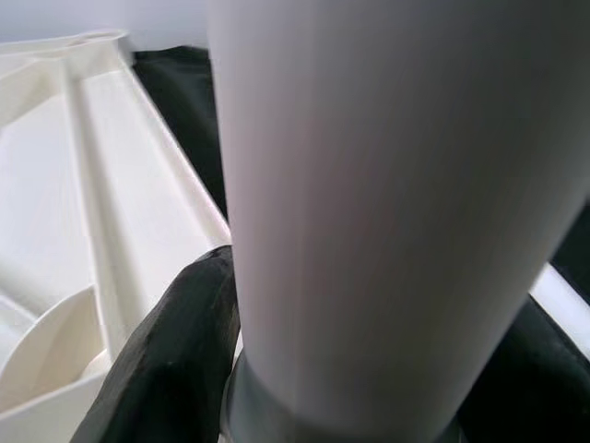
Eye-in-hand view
How much distance separates the camera from the spot at pixel (x=499, y=67) (cm)? Just the number.
4.0
How much distance separates the camera from the spot at pixel (x=345, y=67) (cm)? Just the number.
4.2
What's the as-the-crow-flies distance from the spot at pixel (x=494, y=159) to the spot at pixel (x=182, y=337) (cm)? Just the number.
5.2
From where this photo was taken, how far away is the spot at pixel (x=209, y=336) (cm)? Just the number.
6.3
Verify: the spot at pixel (x=494, y=159) has smaller depth from the camera than the spot at pixel (x=223, y=410). True or false?
True.
